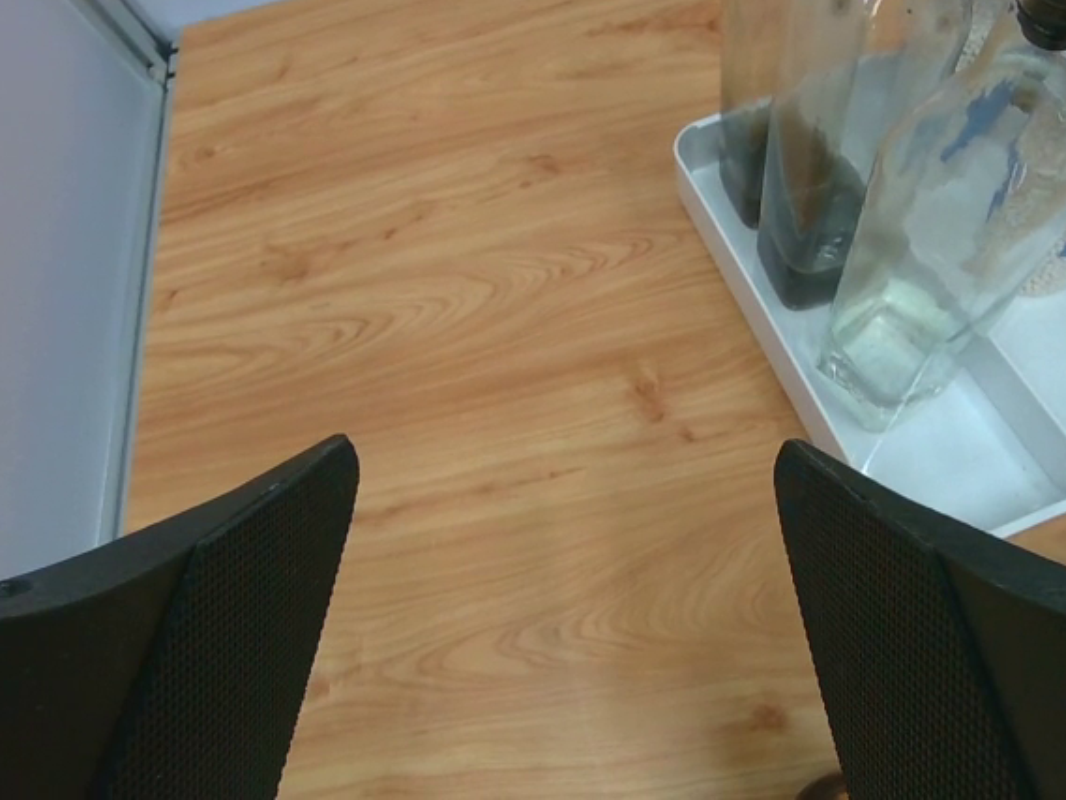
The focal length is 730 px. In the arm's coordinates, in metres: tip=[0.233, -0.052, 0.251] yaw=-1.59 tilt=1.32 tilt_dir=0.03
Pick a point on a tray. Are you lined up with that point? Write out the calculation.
Tray: pixel (1042, 429)
Going straight down, the gripper lands at: (660, 607)
Gap right in the picture: about 0.187 m
Gap up in the picture: about 0.074 m
Picture right, in the arm's axes = (cos(yaw), sin(yaw)) = (cos(-1.59), sin(-1.59)) = (-0.019, -1.000)
Picture up, in the arm's axes = (-sin(yaw), cos(yaw)) = (1.000, -0.019)
Move = gap right * picture right + gap up * picture up = 0.187 * (-0.019, -1.000) + 0.074 * (1.000, -0.019) = (0.070, -0.188) m
Target = tip + move = (0.233, -0.052) + (0.070, -0.188) = (0.303, -0.240) m
Length of the move = sqrt(0.070^2 + (-0.188)^2) = 0.201 m
Lined up (within 0.02 m)? 0.201 >= 0.02, so no
